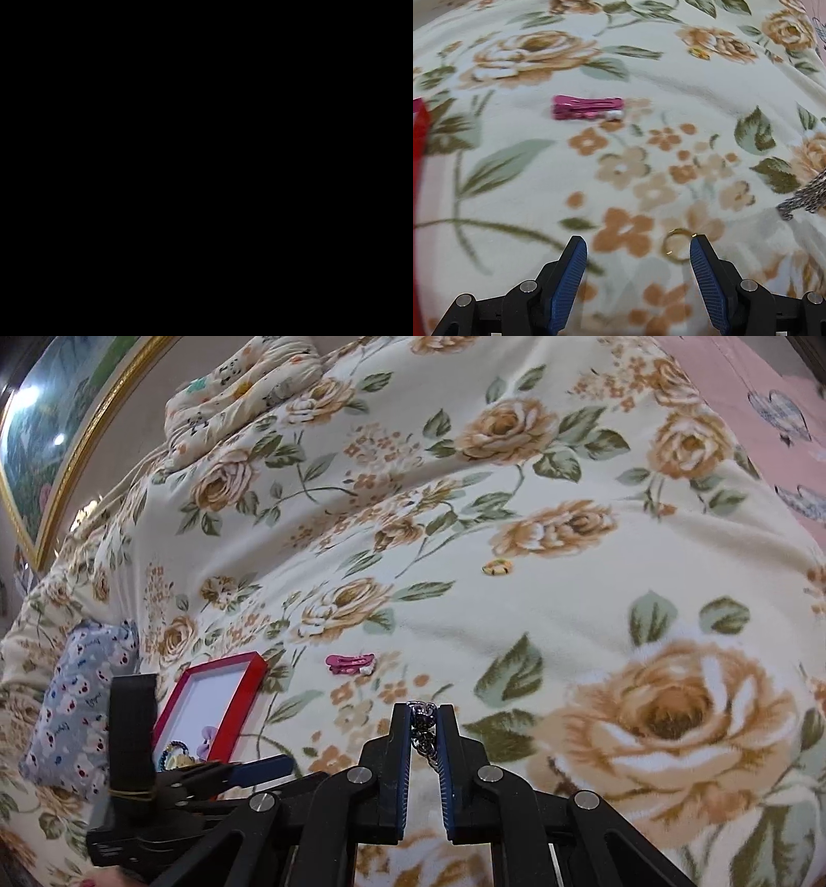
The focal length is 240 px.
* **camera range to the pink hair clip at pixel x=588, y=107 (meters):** 0.188
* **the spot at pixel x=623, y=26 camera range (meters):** 0.289
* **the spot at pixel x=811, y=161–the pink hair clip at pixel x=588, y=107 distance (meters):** 0.247
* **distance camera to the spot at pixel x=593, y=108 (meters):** 0.188
